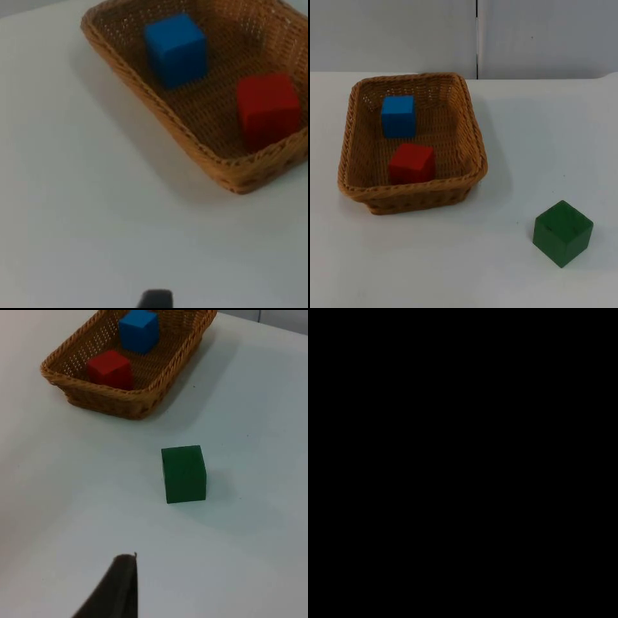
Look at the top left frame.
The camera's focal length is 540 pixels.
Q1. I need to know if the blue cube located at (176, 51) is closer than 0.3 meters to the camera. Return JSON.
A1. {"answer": false}

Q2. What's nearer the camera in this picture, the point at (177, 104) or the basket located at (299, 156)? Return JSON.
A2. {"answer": "basket located at (299, 156)"}

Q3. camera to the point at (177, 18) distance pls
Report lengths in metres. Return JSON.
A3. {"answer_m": 0.585}

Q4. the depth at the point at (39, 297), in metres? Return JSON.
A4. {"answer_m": 0.447}

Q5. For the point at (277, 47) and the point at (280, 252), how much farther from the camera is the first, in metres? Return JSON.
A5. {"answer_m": 0.139}

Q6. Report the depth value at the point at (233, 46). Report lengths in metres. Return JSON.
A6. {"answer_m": 0.627}

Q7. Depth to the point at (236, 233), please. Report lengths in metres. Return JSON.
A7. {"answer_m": 0.467}

